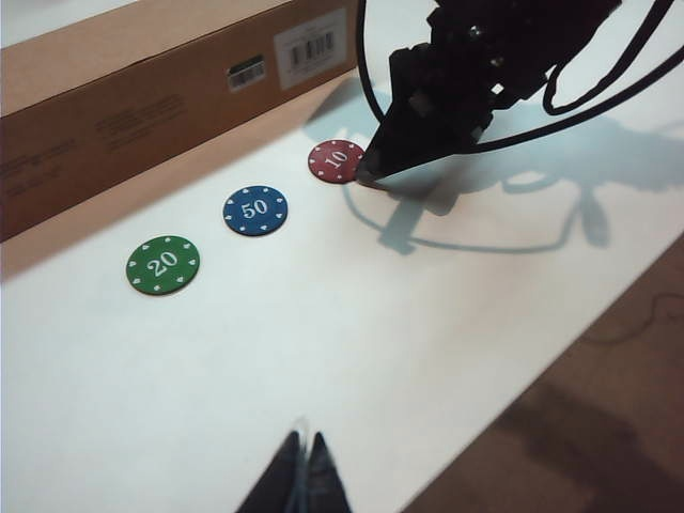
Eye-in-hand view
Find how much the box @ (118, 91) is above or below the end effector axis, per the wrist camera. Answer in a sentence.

Looking through the wrist camera, the vertical separation between the gripper's forward line and the box @ (118, 91) is 0.029 metres up.

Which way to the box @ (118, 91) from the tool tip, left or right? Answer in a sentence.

With respect to the fingers, the box @ (118, 91) is located on the left.

